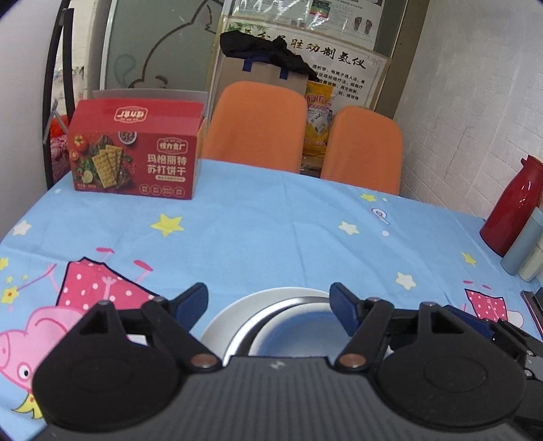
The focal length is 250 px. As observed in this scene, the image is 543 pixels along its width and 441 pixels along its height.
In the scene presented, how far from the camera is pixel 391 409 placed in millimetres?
41

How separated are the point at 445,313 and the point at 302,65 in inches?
47.28

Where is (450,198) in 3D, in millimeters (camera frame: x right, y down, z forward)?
(686, -109, 853)

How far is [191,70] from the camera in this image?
1144 millimetres

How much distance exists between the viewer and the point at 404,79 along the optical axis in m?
1.164

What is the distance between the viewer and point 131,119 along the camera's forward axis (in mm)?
301

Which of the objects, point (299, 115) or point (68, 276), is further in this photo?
point (299, 115)

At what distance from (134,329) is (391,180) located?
3.629 ft

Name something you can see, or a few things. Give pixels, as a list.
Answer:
- red flask (516, 207)

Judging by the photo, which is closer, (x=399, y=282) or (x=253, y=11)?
(x=399, y=282)

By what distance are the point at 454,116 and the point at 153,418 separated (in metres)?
1.209

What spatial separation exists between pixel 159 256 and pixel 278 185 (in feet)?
0.914

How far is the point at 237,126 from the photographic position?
867 mm

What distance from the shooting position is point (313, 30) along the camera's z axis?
1.023 meters

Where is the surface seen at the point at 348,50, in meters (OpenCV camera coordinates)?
(0.366, -0.940, 1.083)

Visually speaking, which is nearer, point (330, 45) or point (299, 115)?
point (299, 115)

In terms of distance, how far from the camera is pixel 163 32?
97.9cm

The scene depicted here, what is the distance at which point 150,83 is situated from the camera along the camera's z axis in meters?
1.154
